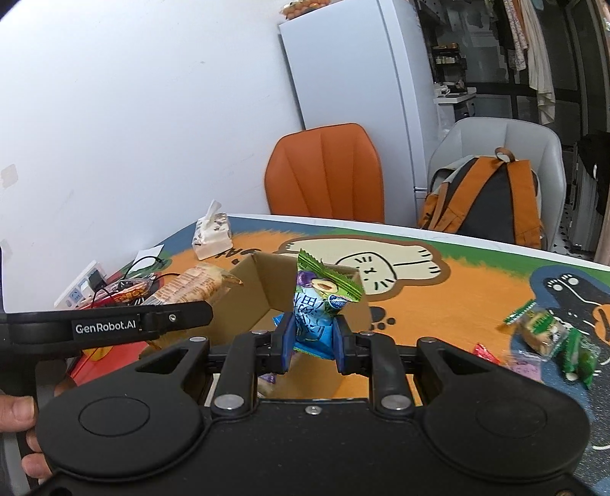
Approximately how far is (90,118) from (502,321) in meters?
1.02

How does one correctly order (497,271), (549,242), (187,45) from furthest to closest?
(187,45) → (549,242) → (497,271)

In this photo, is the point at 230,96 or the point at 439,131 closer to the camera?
the point at 230,96

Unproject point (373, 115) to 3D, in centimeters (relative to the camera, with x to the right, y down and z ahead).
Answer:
(23.6, -53.1, 100.5)

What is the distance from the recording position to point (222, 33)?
0.81 m

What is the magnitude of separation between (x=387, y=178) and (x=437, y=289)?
0.84 meters

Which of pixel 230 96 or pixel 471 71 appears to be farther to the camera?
pixel 471 71

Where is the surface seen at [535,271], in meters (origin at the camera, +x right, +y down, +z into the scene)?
(0.339, 0.030, 0.336)

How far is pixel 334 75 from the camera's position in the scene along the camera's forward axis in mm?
988

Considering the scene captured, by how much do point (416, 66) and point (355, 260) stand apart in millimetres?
923

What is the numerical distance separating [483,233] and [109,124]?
1.06 m

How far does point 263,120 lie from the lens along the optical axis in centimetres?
106.4

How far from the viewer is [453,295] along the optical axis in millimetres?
354

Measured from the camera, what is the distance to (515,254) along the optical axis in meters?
0.39

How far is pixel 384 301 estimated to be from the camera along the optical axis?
0.38 metres

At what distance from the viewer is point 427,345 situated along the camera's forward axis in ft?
0.28

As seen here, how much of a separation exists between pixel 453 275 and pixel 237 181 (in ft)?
2.83

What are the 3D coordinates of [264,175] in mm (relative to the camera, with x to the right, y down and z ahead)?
(-195, -310, 1123)

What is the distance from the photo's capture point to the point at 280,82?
3.568ft

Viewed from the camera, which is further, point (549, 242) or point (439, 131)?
point (439, 131)

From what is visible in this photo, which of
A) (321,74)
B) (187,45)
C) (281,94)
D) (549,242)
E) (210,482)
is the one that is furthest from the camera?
(281,94)

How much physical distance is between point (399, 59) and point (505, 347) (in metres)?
0.99

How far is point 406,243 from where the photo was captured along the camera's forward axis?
490 mm
